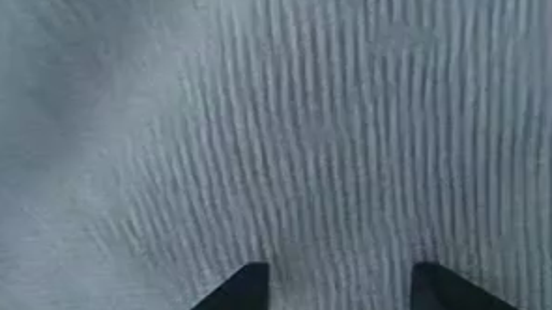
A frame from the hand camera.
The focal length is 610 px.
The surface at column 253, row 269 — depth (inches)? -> Somewhere near 3.9in.
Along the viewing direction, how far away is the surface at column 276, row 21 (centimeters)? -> Its depth is about 10.0cm.
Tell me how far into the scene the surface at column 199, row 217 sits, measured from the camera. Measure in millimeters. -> I'd say 111mm.
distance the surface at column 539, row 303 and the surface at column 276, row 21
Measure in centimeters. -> Around 6.9cm, point to point.
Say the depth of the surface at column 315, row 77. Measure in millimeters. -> The depth is 102mm.
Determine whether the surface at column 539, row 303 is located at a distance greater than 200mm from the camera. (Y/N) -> N
